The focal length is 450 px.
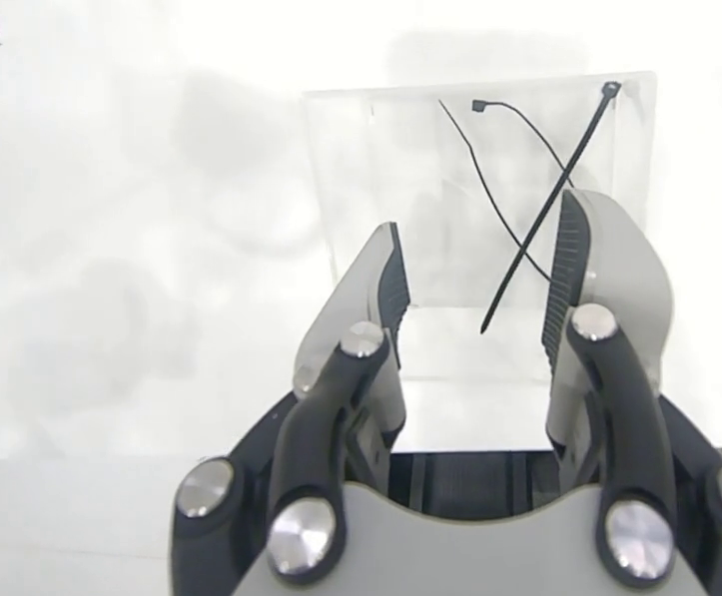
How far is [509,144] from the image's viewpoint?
0.481 ft

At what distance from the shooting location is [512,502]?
0.620m

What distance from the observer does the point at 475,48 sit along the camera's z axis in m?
0.135

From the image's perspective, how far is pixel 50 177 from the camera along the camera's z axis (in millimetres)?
227

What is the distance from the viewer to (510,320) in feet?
0.597

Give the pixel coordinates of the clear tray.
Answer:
(361, 180)

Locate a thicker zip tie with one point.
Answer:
[574,159]

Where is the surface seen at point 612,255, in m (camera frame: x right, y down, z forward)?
(0.053, -0.009, 0.084)

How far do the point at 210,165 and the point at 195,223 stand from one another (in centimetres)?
2.9

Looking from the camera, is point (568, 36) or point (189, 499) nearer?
point (189, 499)

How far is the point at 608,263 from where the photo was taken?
8.3 centimetres

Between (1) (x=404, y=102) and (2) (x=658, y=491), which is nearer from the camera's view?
(2) (x=658, y=491)

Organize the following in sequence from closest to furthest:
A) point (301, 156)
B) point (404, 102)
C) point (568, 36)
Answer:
point (568, 36)
point (404, 102)
point (301, 156)

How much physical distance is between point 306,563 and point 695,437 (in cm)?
6.3

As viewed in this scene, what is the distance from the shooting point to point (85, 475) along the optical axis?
1.665m

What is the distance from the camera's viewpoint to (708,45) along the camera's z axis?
10.7 centimetres

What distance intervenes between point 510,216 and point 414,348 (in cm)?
7.7

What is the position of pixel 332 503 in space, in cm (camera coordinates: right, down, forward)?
(-0.2, 2.7, 7.0)

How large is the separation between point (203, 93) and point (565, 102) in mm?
138
